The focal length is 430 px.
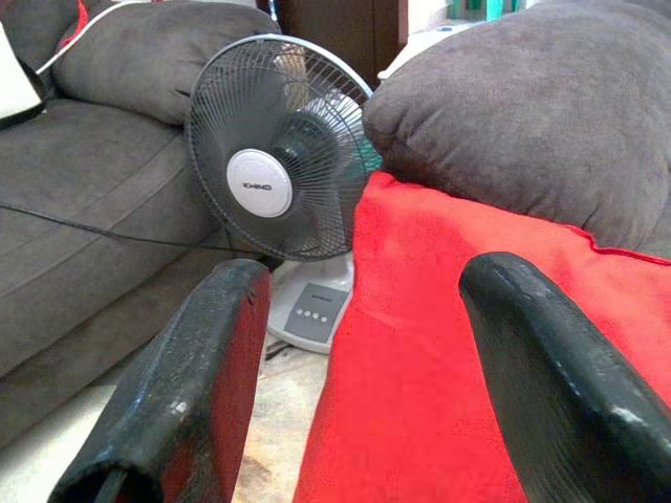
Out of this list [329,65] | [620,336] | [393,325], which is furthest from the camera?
[329,65]

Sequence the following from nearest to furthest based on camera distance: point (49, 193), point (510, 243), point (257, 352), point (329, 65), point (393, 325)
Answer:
point (257, 352)
point (510, 243)
point (393, 325)
point (329, 65)
point (49, 193)

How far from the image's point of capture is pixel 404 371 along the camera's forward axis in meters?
0.352

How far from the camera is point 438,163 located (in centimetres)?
37.4

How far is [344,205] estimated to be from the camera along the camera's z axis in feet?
1.992

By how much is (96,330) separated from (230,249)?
26.6 cm

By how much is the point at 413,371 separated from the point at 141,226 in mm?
516

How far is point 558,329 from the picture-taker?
0.068m

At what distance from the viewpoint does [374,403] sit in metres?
0.372

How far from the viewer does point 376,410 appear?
37.1 cm

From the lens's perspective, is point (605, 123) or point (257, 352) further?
point (605, 123)

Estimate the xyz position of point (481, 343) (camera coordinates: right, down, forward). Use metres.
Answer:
(0.033, 0.022, 0.096)

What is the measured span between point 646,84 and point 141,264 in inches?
28.29

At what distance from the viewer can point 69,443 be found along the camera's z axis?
755 mm

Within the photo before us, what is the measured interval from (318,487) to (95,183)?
52.8 cm

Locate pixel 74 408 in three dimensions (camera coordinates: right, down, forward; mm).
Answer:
(-502, 308, 808)

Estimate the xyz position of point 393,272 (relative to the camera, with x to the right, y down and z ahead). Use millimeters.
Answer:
(50, 21, 368)

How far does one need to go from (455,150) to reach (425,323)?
0.149 m

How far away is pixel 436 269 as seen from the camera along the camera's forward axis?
13.51 inches

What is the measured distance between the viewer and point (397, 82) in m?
0.403

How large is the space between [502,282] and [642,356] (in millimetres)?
243

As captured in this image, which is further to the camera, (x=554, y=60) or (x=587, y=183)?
(x=554, y=60)

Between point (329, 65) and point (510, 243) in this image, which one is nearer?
point (510, 243)
